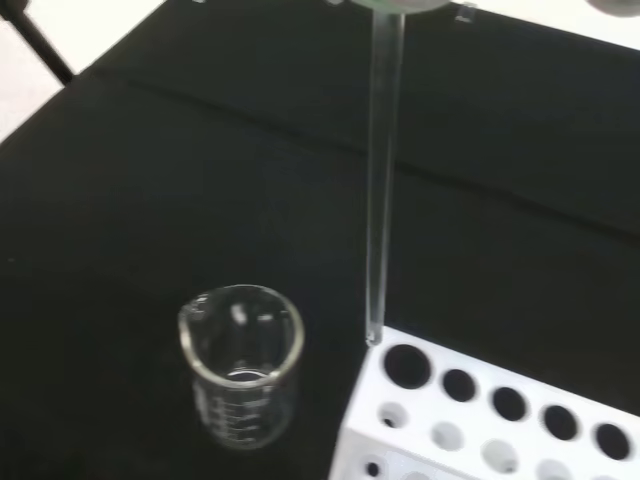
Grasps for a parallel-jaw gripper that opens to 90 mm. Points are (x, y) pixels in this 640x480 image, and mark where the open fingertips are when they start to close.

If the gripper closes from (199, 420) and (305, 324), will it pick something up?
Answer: Yes

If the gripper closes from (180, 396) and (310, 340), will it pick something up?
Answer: Yes

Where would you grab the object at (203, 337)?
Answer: [[165, 362], [314, 352]]

